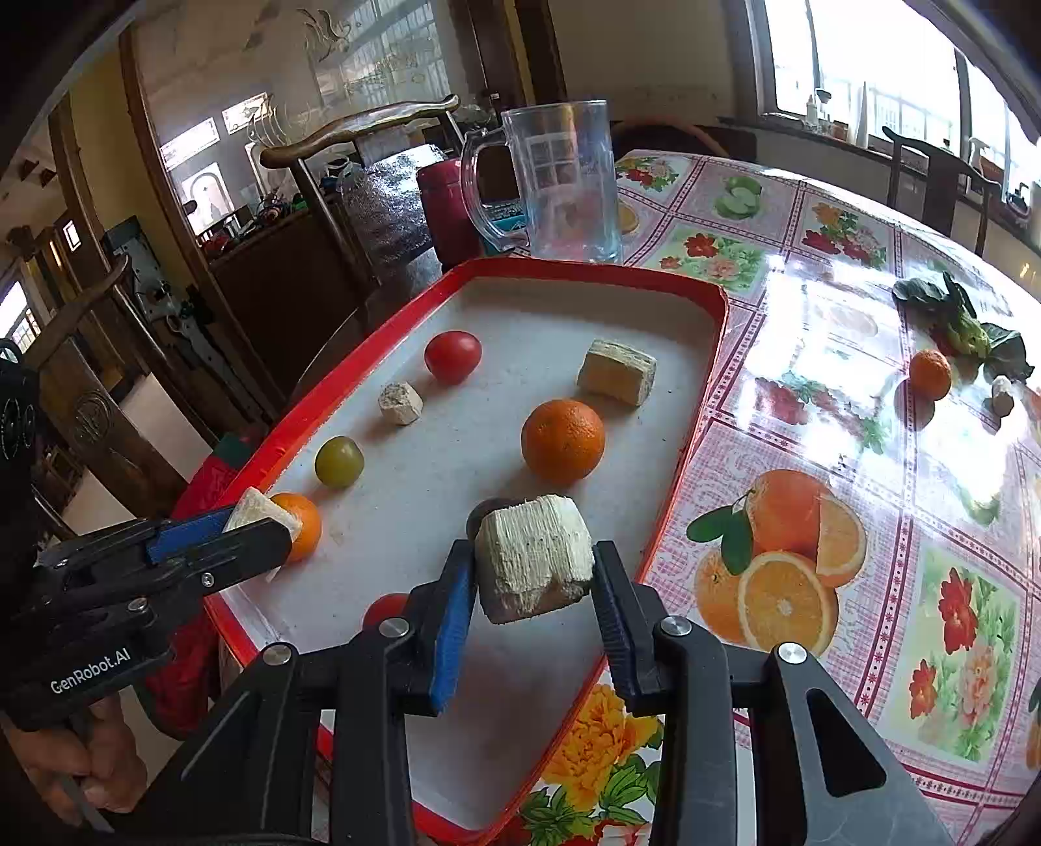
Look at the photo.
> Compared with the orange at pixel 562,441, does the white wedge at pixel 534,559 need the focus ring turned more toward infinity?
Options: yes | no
no
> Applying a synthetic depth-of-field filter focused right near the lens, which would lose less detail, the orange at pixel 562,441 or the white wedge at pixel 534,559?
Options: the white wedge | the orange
the white wedge
